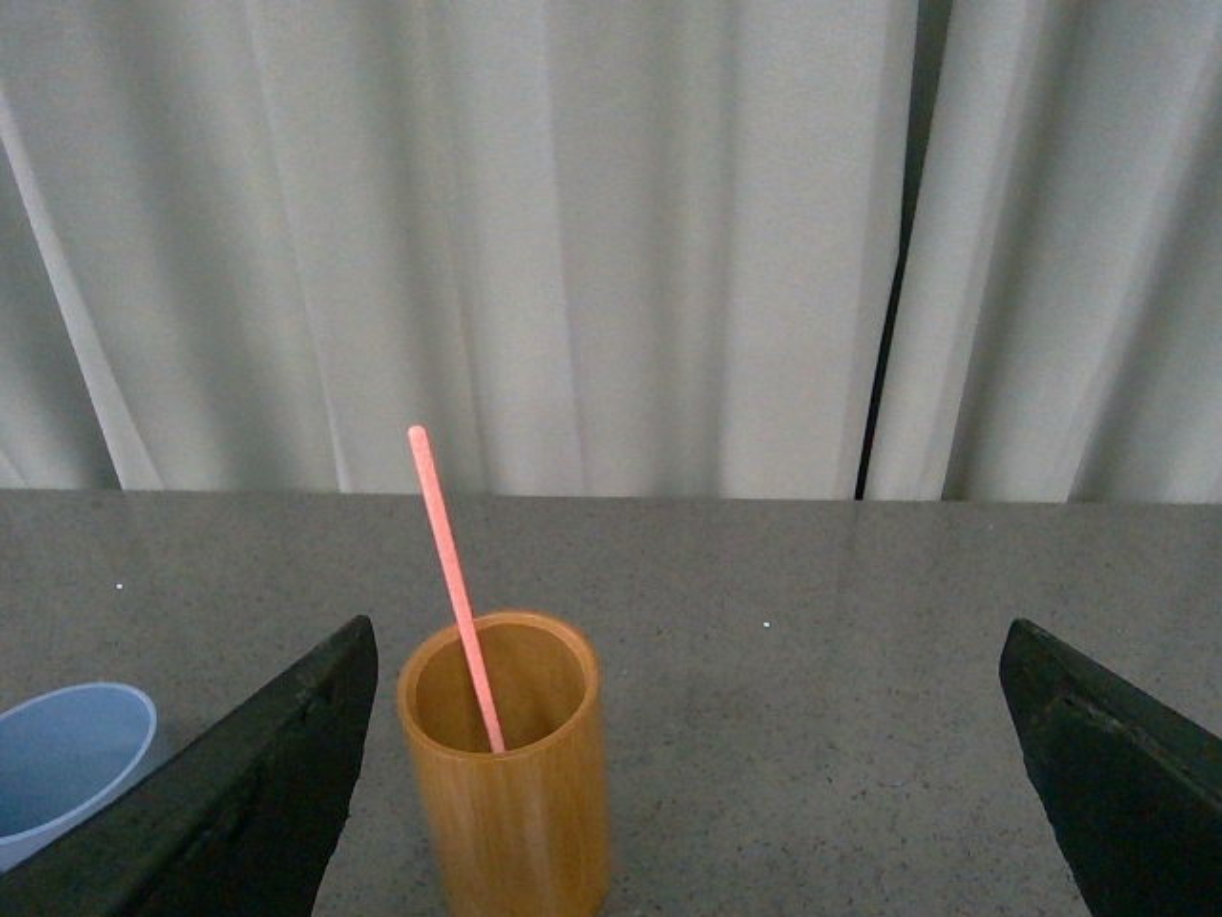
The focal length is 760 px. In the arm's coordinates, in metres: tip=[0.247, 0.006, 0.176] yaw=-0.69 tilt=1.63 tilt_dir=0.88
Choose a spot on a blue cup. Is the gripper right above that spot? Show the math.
Blue cup: pixel (79, 744)
Going straight down, the gripper lands: below the picture
Gap right in the picture ≈ -0.251 m
Gap up in the picture ≈ 0.165 m
Picture right, in the arm's axes = (cos(yaw), sin(yaw)) = (cos(-0.69), sin(-0.69)) = (0.771, -0.637)
Picture up, in the arm's axes = (-sin(yaw), cos(yaw)) = (0.637, 0.771)
Move = gap right × picture right + gap up × picture up = -0.251 × (0.771, -0.637) + 0.165 × (0.637, 0.771) = (-0.088, 0.287) m
New position = tip + move = (0.247, 0.006) + (-0.088, 0.287) = (0.159, 0.293) m
Distance to move = √((-0.088)² + 0.287²) = 0.300 m
Lined up (within 0.02 m)? 0.300 ≥ 0.02, so no
